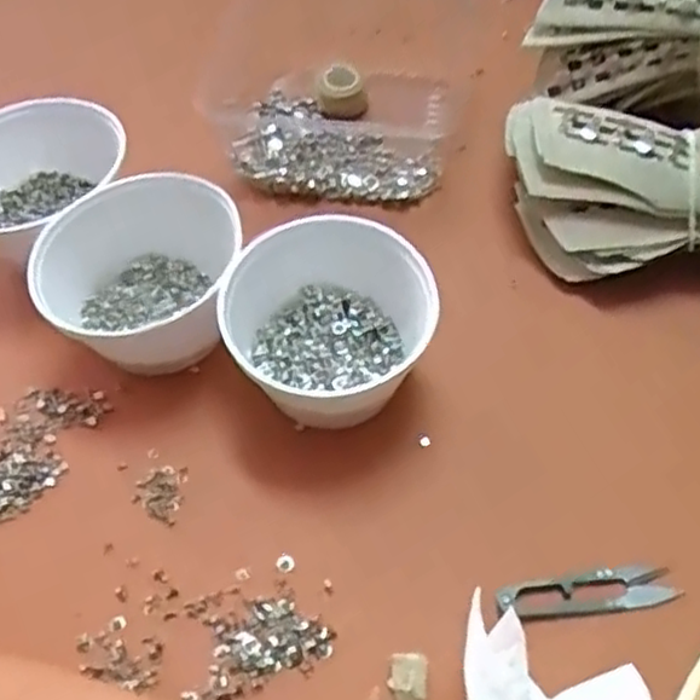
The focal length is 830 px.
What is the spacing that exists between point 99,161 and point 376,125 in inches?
8.57

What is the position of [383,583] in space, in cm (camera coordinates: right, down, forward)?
(2.0, 13.5, 48.3)

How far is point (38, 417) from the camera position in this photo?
0.541 metres

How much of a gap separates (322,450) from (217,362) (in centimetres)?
9.4

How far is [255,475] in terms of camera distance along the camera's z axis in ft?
1.692

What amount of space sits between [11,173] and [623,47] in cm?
45.3

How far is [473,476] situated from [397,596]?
0.090m

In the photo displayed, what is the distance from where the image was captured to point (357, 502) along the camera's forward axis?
1.677 feet

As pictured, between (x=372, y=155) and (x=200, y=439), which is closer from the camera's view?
(x=200, y=439)

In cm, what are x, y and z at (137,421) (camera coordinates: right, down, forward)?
(-13.9, 4.7, 54.1)

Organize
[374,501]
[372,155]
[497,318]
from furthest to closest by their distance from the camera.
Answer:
1. [372,155]
2. [497,318]
3. [374,501]

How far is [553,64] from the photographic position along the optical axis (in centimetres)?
62.3

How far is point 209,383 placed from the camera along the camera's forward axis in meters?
0.550

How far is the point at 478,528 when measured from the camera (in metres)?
0.498

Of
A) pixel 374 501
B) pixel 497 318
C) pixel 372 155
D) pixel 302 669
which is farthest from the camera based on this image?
pixel 372 155

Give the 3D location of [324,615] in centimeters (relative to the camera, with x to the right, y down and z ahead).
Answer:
(-1.4, 14.9, 46.5)

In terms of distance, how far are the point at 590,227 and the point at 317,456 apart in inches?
9.43

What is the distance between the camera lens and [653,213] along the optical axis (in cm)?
55.1

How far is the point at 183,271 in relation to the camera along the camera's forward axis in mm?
590

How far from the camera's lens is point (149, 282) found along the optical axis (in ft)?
1.908

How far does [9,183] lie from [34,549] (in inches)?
10.78
